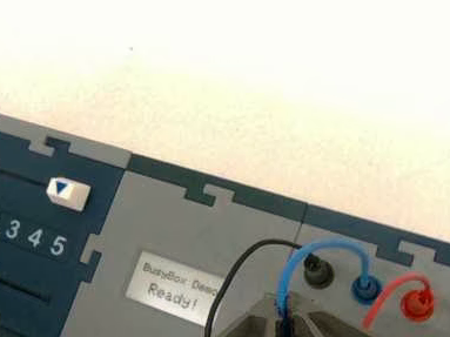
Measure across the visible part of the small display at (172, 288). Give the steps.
Actual span: about 2.5 cm
Edges: (164, 311), (182, 264)
Span in the image = sqrt((182 - 164)^2 + (311 - 264)^2) = 50 px
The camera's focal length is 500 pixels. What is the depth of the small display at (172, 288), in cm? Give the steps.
Distance = focal length * actual span / span in the image = 500 * 2.5 / 50 = 25.0 cm
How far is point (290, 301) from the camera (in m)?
0.131
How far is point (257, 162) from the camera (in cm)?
33.9
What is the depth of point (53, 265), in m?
0.263
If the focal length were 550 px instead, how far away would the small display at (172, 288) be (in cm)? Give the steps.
Distance = focal length * actual span / span in the image = 550 * 2.5 / 50 = 27.5 cm
